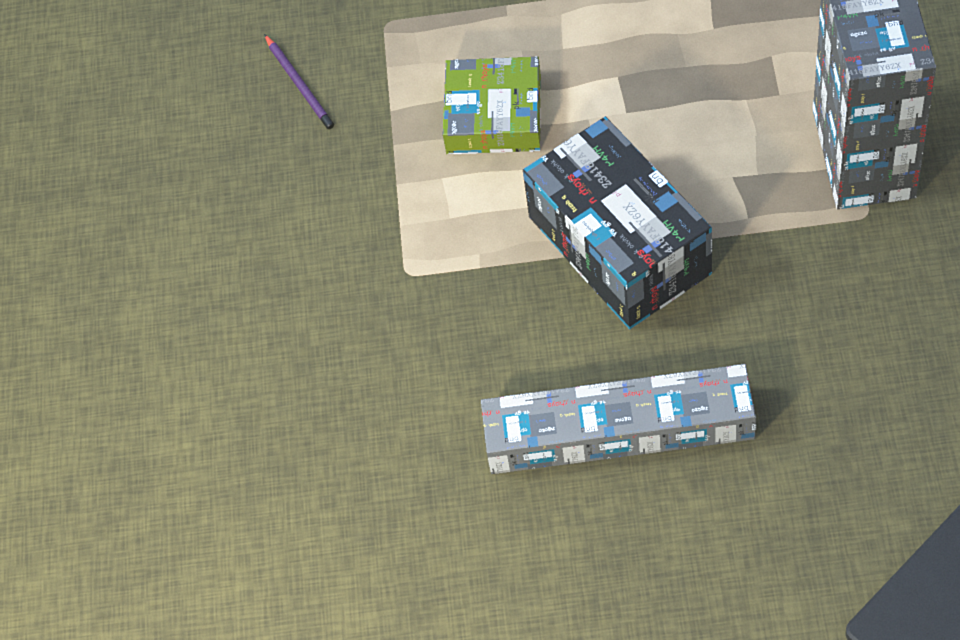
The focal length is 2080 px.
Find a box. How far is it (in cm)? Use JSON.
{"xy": [618, 222], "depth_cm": 153.7}
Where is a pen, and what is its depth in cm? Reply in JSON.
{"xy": [300, 83], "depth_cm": 170.6}
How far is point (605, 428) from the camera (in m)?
1.488
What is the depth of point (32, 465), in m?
1.558
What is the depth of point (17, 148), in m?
1.709
